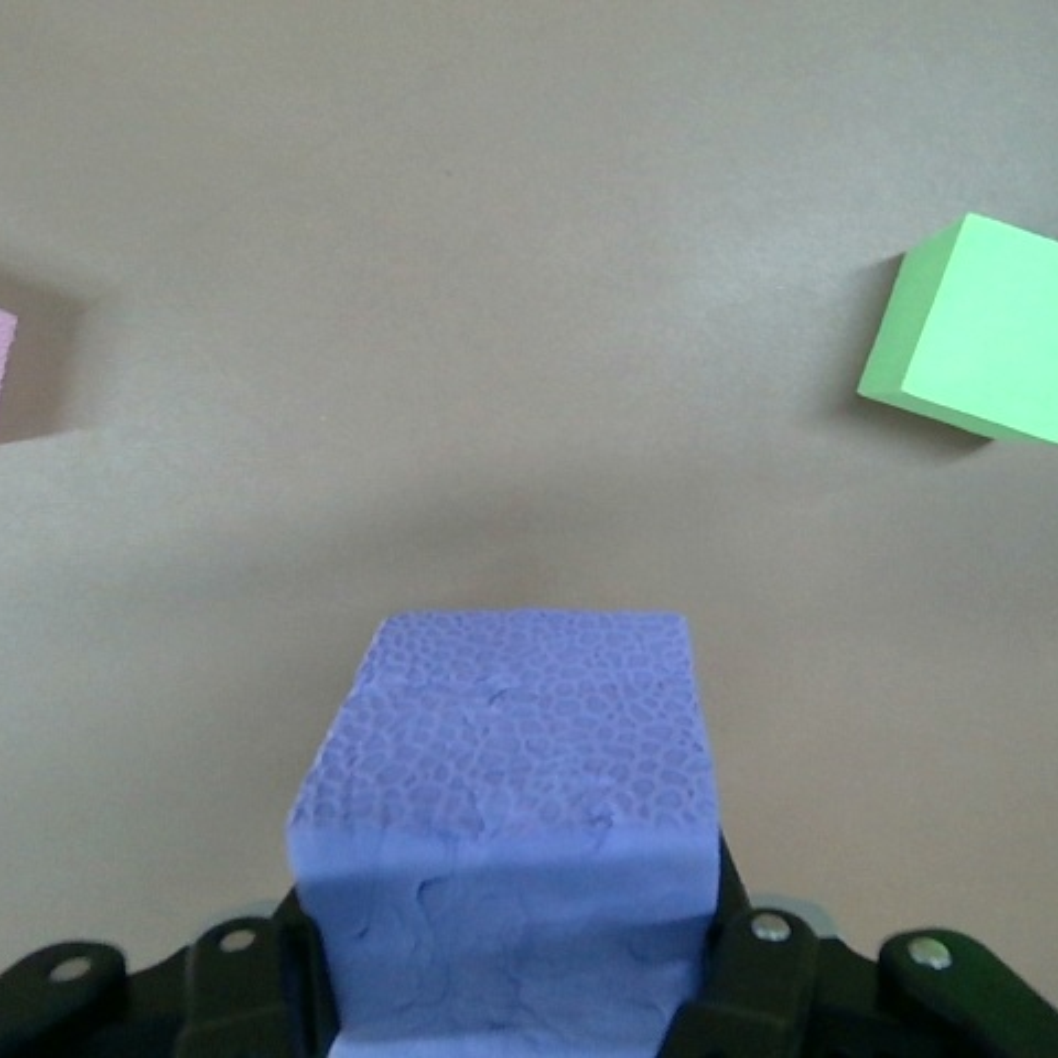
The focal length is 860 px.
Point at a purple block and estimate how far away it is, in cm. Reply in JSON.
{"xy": [505, 816], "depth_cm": 11.3}
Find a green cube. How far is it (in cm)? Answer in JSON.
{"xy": [1001, 325], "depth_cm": 28.0}
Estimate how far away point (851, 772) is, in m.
0.370
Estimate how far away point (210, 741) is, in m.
0.389
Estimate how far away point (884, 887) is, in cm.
37.8
